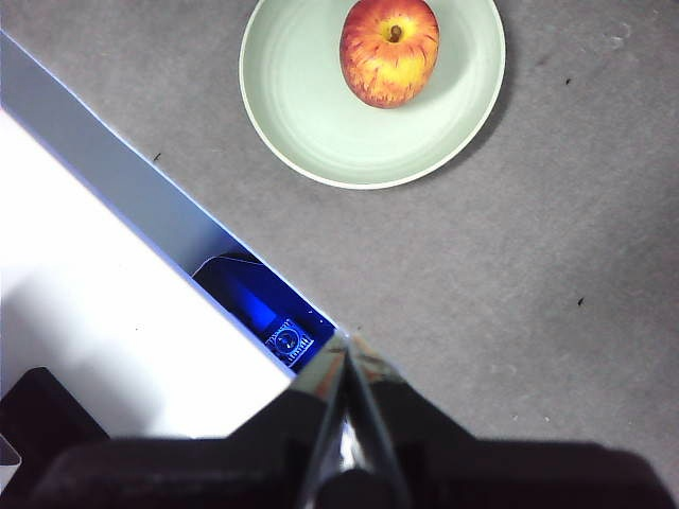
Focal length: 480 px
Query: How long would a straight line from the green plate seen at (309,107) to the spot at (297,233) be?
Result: 104 mm.
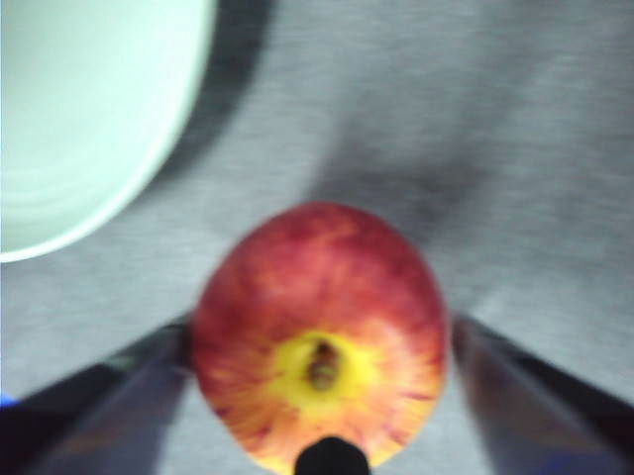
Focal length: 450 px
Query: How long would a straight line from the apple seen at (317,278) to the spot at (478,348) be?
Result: 46 mm.
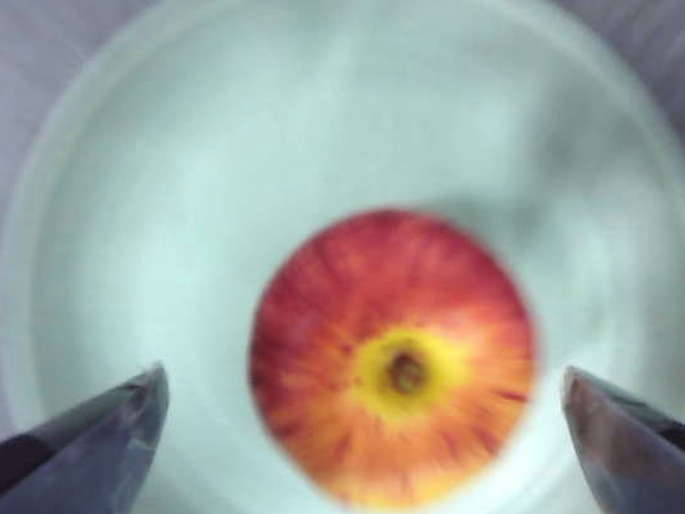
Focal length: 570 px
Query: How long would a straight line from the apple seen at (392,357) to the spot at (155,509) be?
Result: 126 mm.
